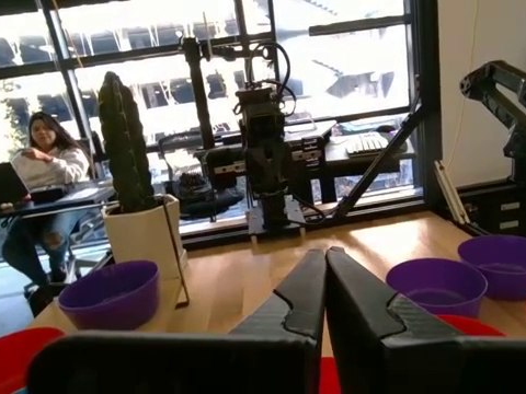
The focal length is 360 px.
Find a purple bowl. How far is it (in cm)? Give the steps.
Pixel: (96, 294)
Edges: (60, 295), (158, 295)
Size in pixels = 158 − 60 = 98 px
Real size ≈ 12.2 cm
Depth = focal length × real size ÷ size in pixels = 360 × 12.2 ÷ 98 = 44.8 cm
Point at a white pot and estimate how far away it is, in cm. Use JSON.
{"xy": [136, 230], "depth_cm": 59.2}
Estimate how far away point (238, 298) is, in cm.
56.4
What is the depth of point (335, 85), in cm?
304.7
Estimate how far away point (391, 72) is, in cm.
308.3
